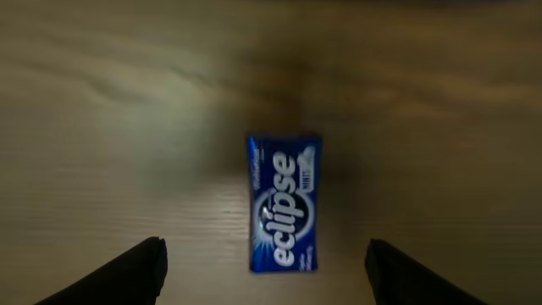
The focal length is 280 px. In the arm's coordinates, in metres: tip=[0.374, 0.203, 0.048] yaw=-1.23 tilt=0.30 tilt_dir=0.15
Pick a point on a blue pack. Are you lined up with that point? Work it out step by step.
Blue pack: at (283, 156)
Where the gripper would land: (266, 201)
Gap right in the picture ≈ 0.008 m
Gap up in the picture ≈ 0.023 m
Picture right, in the arm's axes = (cos(yaw), sin(yaw)) = (cos(-1.23), sin(-1.23)) = (0.334, -0.942)
Picture up, in the arm's axes = (-sin(yaw), cos(yaw)) = (0.942, 0.334)
Move = gap right · picture right + gap up · picture up = 0.008 · (0.334, -0.942) + 0.023 · (0.942, 0.334) = (0.024, 0.000) m
Goal = tip + move = (0.374, 0.203) + (0.024, 0.000) = (0.398, 0.203) m
Length of the move = √(0.024² + 0.000²) = 0.024 m
Lined up (within 0.02 m)? 0.024 ≥ 0.02, so no
